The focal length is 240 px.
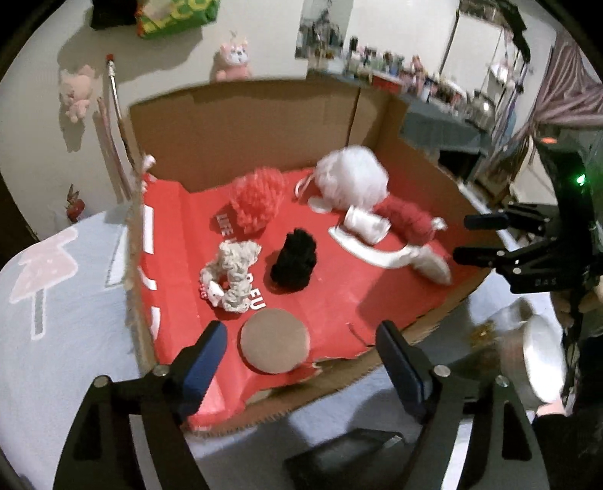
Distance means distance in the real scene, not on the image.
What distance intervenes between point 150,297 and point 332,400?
0.517 feet

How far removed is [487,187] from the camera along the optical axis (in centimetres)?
194.9

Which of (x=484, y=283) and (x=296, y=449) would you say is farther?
(x=484, y=283)

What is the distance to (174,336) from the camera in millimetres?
139

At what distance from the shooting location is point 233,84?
0.196 m

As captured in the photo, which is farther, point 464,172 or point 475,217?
point 464,172

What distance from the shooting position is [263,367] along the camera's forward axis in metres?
0.149

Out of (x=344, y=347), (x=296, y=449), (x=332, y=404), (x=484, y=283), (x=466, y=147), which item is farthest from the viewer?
(x=466, y=147)

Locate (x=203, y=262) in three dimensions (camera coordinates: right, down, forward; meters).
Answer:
(-0.093, 0.015, 0.207)

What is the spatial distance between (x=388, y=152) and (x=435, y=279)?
223 millimetres

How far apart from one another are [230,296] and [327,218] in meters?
0.153

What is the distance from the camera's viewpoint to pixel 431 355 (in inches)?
7.14

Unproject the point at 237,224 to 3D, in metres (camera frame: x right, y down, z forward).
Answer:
(-0.069, -0.022, 0.247)

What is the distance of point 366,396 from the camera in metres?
0.153

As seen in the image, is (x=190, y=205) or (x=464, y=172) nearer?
(x=190, y=205)

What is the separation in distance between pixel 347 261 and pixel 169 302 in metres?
0.170

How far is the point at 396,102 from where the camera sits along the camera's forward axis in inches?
11.22

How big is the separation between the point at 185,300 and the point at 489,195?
290.5 centimetres

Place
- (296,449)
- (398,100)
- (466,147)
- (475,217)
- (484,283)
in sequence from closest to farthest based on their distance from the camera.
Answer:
(296,449), (475,217), (484,283), (398,100), (466,147)

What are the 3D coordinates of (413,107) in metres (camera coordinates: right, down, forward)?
(0.472, -0.594, 0.786)

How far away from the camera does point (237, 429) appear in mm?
99

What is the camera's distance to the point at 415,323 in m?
0.185

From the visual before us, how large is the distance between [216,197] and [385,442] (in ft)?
0.958
